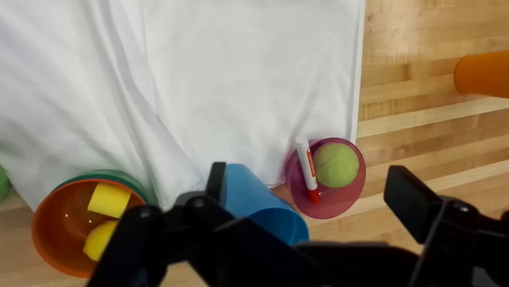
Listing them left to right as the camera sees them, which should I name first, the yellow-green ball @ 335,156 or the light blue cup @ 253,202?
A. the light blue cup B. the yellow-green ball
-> A. the light blue cup
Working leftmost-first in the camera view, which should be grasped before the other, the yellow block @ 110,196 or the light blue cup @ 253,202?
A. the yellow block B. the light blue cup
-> A. the yellow block
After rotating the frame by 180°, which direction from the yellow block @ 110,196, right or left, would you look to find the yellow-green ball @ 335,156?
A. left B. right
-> A. left
